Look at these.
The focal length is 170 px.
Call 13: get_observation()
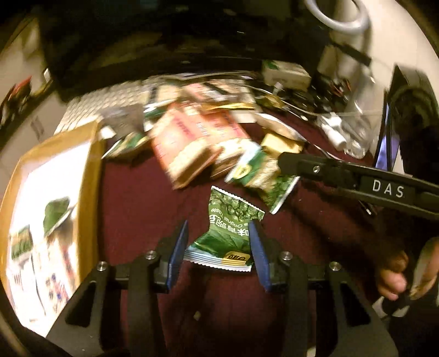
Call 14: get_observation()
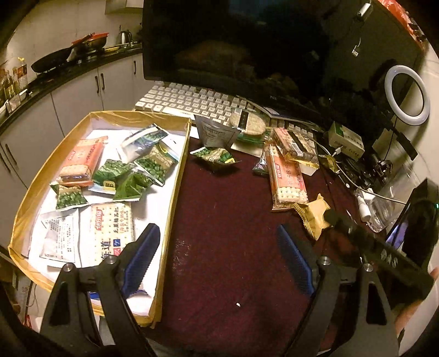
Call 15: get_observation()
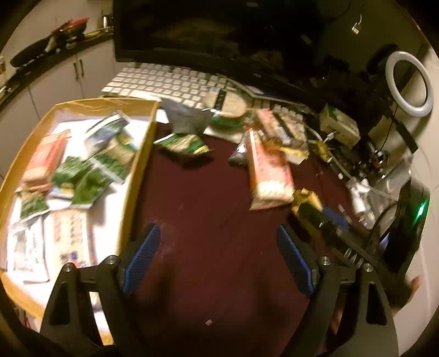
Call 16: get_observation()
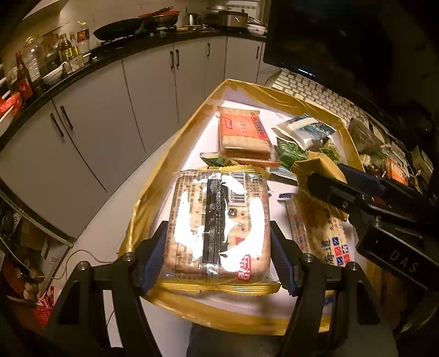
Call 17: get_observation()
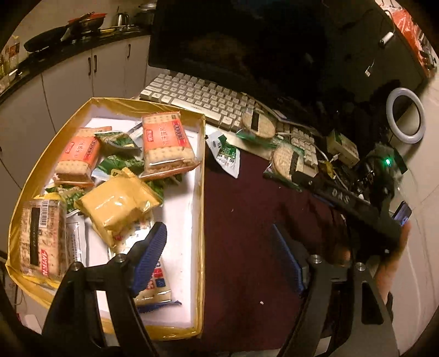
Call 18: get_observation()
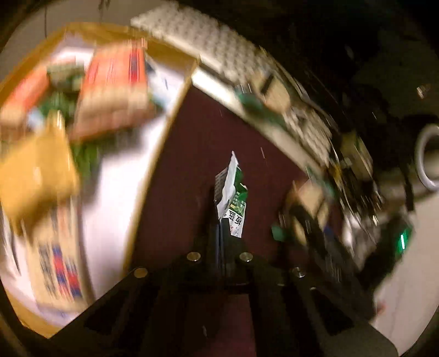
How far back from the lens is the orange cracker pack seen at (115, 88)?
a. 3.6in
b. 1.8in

a

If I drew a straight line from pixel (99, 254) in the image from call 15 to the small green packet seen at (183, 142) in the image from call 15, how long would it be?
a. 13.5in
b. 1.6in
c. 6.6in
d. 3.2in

c

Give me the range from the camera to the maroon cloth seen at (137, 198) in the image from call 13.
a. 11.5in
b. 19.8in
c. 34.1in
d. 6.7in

d

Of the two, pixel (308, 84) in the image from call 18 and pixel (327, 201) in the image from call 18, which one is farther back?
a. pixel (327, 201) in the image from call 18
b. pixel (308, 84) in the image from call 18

b

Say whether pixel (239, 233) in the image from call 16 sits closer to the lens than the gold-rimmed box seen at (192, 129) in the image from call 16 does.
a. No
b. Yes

b

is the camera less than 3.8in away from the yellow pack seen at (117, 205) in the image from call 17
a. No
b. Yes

a

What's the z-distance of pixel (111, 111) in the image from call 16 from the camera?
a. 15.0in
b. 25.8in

b

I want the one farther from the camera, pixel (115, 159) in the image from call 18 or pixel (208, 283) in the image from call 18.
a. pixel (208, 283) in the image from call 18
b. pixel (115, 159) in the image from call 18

b

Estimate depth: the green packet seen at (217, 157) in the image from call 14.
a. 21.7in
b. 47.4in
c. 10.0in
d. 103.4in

c

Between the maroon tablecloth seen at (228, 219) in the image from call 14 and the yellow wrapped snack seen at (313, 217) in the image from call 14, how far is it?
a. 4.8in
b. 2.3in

a

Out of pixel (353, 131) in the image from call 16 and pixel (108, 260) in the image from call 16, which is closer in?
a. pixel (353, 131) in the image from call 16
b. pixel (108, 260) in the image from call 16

a

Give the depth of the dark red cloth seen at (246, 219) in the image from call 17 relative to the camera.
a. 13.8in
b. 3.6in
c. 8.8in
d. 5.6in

c

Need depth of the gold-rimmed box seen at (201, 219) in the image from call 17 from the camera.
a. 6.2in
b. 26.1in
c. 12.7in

a

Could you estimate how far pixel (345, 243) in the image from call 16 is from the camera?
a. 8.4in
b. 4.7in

b

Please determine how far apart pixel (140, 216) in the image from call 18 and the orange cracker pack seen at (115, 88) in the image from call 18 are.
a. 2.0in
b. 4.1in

b

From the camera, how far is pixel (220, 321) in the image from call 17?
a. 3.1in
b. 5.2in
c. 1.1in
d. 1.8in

b

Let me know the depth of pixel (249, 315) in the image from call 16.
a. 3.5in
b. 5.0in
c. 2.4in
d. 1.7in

a

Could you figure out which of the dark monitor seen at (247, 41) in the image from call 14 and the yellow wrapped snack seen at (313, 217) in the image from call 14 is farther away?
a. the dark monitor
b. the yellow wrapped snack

a

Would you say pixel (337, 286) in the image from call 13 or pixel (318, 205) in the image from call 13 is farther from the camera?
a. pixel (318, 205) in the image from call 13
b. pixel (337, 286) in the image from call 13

a

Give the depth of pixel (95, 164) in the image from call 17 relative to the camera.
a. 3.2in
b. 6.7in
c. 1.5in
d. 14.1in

b

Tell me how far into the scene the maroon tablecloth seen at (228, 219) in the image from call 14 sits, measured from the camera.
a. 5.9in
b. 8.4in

b

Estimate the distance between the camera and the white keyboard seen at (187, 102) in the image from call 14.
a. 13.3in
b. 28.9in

a

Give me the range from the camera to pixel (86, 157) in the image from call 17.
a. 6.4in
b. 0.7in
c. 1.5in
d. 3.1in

a

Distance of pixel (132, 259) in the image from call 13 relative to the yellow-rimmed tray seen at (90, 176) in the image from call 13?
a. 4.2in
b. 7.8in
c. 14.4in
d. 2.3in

a

